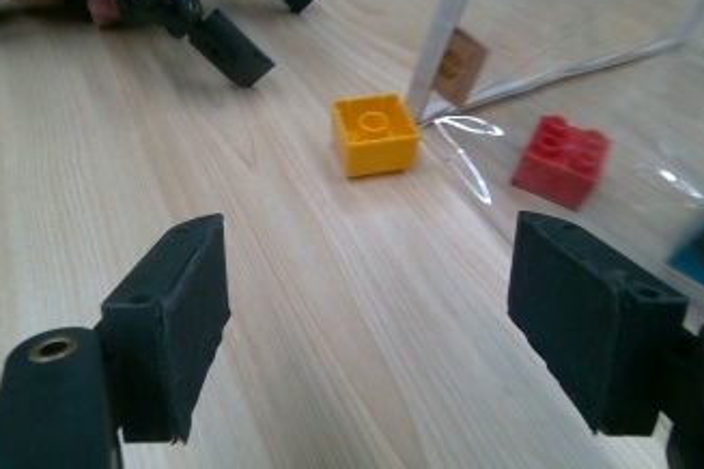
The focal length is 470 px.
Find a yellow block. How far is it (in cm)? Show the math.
Pixel: (373, 134)
Edges: (334, 140), (415, 131)
Size in pixels = sqrt((415 - 334)^2 + (140 - 131)^2) = 81 px
True size ≈ 3.6 cm
Depth = focal length * true size / size in pixels = 470 * 3.6 / 81 = 20.9 cm
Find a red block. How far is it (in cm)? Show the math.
Pixel: (560, 160)
Edges: (526, 146), (600, 176)
Size in pixels = sqrt((600 - 526)^2 + (176 - 146)^2) = 80 px
True size ≈ 3.2 cm
Depth = focal length * true size / size in pixels = 470 * 3.2 / 80 = 18.8 cm
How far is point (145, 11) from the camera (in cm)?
21.5
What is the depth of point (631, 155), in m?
0.228
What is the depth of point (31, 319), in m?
0.166
